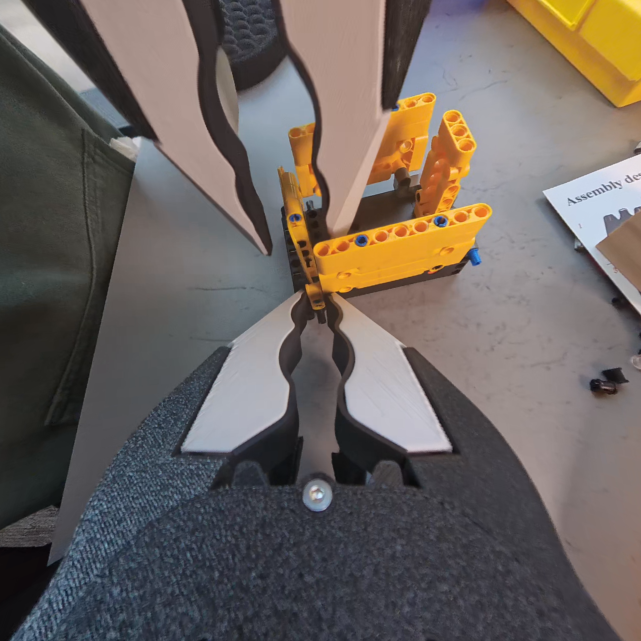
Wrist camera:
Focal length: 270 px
I'm trying to figure out if the worktop at (451, 364) or the thin yellow beam at (301, 239) is closer to the camera. Which? Use a full sentence.
Comparing the worktop at (451, 364) with the thin yellow beam at (301, 239), the nearer to the camera is the thin yellow beam.
If I drew a straight line from the worktop at (451, 364) to point (430, 358), how long would it be, in centimeters? Use a full sentence.
The 3D distance between the worktop at (451, 364) and point (430, 358) comes to 1.2 cm.
How much further from the camera does point (430, 358) appear to be than point (317, 160), in centimeters? Use a full sentence.
The front-to-back separation from point (317, 160) back to point (430, 358) is 6.9 cm.
Which is closer to the camera if you compare the yellow-and-black block assembly at (399, 249) and point (122, 235)? Use a full sentence.
Between the yellow-and-black block assembly at (399, 249) and point (122, 235), the one that comes first in depth is the yellow-and-black block assembly at (399, 249).
How far from the camera would you say point (17, 2) is, in centimeters? Tell me briefly.
In camera coordinates, point (17, 2) has a depth of 167.4 cm.
Compute the depth of point (107, 180) in camera coordinates. [centimeters] Tell me briefly.
Point (107, 180) has a depth from the camera of 21.7 cm.
